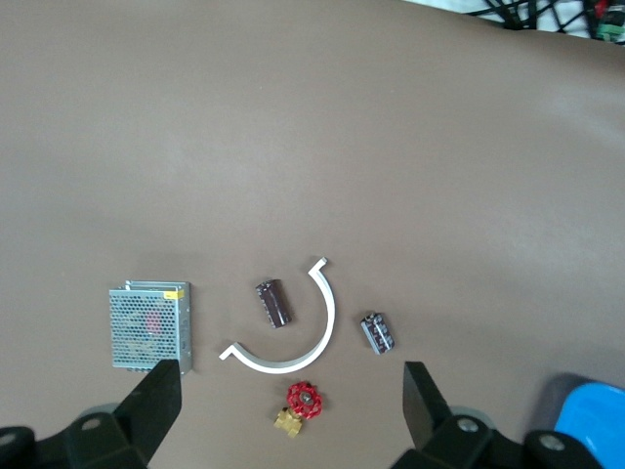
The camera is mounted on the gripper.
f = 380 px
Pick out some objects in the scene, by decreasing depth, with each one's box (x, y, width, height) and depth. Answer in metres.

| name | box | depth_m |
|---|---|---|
| white curved plastic strip | [220, 258, 116, 116] | 0.520 |
| metal power supply box | [109, 280, 83, 94] | 0.516 |
| black cylindrical capacitor | [256, 279, 35, 49] | 0.508 |
| brass valve with red handle | [274, 381, 48, 57] | 0.502 |
| black cylindrical capacitor | [360, 313, 35, 42] | 0.493 |
| blue plastic object | [555, 383, 70, 86] | 0.493 |

